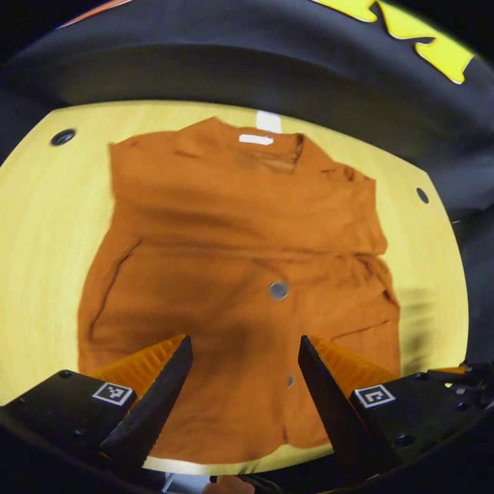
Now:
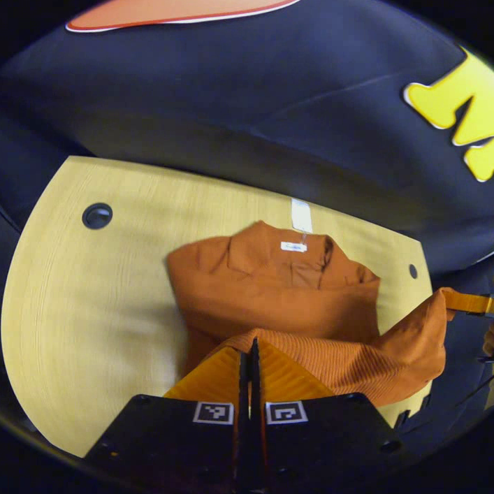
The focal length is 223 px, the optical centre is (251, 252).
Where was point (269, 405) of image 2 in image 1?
on the gripper
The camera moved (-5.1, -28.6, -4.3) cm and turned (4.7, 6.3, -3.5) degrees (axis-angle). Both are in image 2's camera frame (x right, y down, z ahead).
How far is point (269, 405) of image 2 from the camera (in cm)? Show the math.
Same point in image 1: it moves with the camera, so can't triangulate
Estimated depth ≈ 6.4 cm
